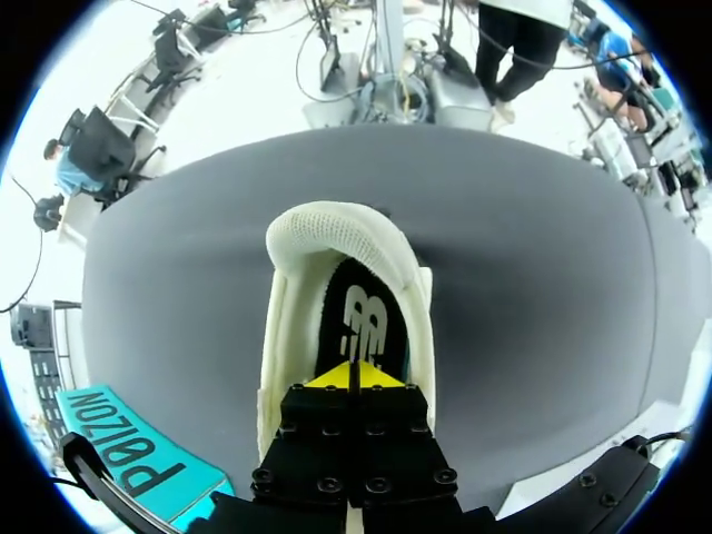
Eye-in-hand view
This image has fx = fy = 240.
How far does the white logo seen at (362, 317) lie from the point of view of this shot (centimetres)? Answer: about 12.9 centimetres
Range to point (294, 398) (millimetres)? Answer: about 76 millimetres
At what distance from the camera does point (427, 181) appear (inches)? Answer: about 7.2 inches
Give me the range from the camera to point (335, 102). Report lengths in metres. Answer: about 0.720 metres
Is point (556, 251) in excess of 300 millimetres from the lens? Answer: no
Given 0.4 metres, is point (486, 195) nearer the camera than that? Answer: yes
